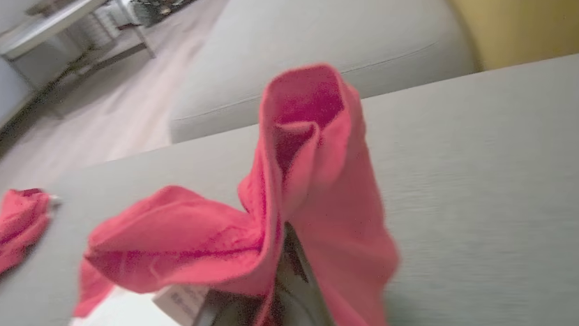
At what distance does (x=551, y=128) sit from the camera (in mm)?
288

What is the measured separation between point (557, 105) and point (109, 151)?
159.4cm

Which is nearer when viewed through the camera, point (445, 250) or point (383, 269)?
point (383, 269)

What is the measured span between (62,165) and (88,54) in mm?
1556

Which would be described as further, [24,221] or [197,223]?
[24,221]

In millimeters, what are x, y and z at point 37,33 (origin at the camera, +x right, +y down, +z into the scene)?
(-1416, -731, 1882)

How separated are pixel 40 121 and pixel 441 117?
8.916 feet

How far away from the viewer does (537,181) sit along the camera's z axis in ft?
0.829

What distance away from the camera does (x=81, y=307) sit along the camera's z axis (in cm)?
27.3

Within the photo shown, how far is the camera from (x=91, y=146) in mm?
1622

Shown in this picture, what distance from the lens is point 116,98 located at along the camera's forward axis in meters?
2.020

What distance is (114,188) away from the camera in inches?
18.45

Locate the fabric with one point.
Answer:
[316,156]

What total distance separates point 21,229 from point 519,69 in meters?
0.624

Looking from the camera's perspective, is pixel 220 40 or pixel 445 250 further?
pixel 220 40

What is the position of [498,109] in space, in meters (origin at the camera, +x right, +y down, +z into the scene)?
(0.186, -0.047, 0.326)

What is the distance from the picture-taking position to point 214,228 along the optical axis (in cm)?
8.8

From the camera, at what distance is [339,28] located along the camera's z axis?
2.070ft
